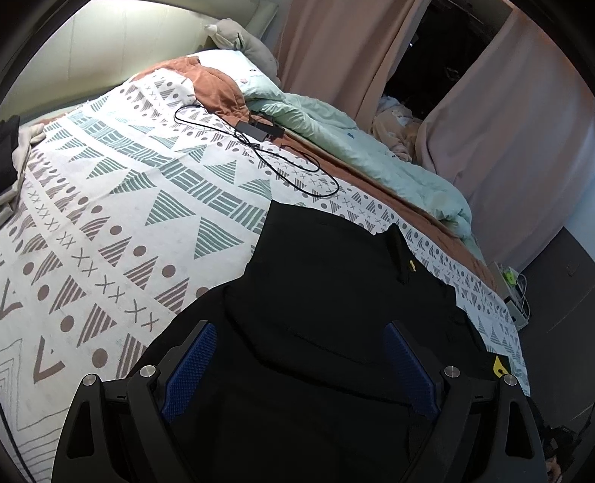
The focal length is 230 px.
| the spot at (x=477, y=289) distance from the spot at (x=323, y=328) (inches) | 26.0 |
| camera-to-spot at (x=388, y=251) distance (inches) | 17.0 |
| larger camera distance the spot at (x=112, y=145) or the spot at (x=301, y=76) | spot at (x=301, y=76) |
